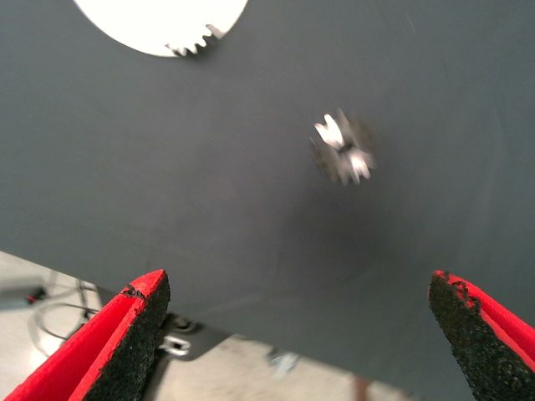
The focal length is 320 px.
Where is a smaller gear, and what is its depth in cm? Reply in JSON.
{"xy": [343, 152], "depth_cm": 27.5}
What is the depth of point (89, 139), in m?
0.269
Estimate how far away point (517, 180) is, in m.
0.286
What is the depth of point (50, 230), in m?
0.289
